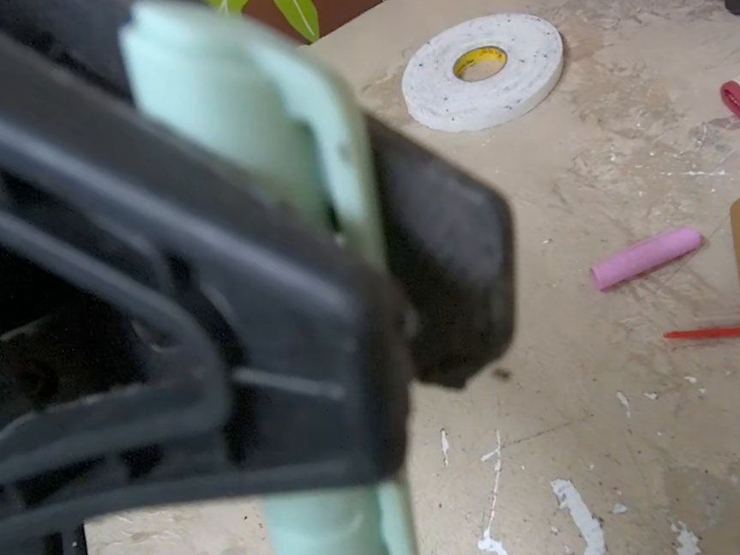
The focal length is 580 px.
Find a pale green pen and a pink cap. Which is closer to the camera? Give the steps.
Pale green pen: pixel (225, 83), depth: about 4.6 cm
Pink cap: pixel (648, 255), depth: about 30.3 cm
Depths: 4.6 < 30.3
Answer: pale green pen
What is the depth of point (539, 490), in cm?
26.3
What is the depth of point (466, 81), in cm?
42.8
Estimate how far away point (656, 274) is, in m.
0.308
